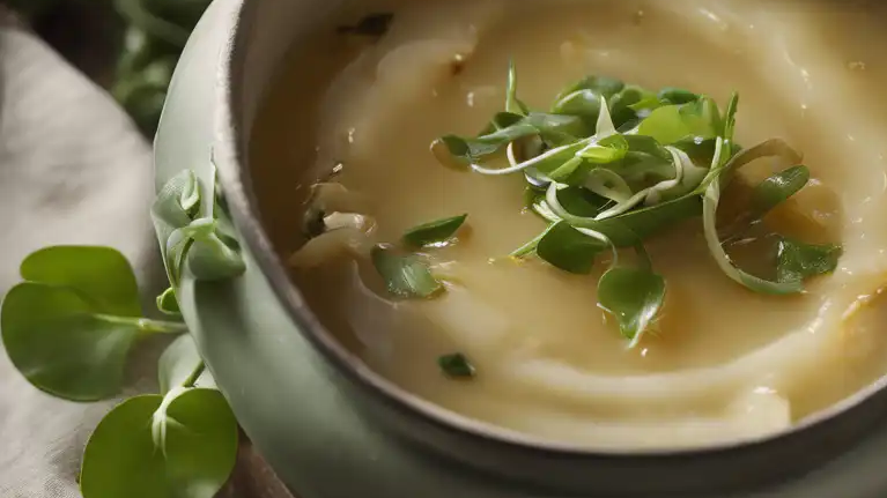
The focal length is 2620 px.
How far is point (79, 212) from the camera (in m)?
0.610
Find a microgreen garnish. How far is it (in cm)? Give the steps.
Location: (640, 186)
Edge pixels: (437, 140), (839, 250)
Apparent size = √((839 - 437)² + (250 - 140)²) = 417 px
True size ≈ 8.4 cm
Depth = focal length × true size / apparent size = 2620 × 8.4 / 417 = 52.8 cm
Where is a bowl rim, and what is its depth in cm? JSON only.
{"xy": [504, 435], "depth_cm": 45.8}
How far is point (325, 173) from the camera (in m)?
0.542
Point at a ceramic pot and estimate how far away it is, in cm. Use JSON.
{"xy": [576, 492], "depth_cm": 46.9}
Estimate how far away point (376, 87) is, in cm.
55.4
